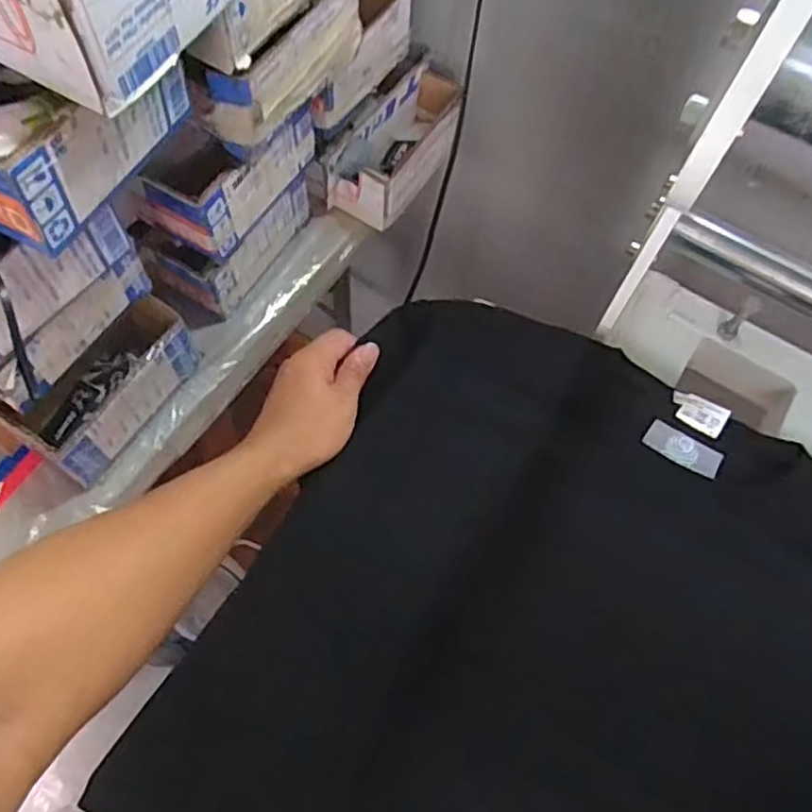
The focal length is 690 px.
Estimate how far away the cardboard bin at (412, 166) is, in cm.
72.2
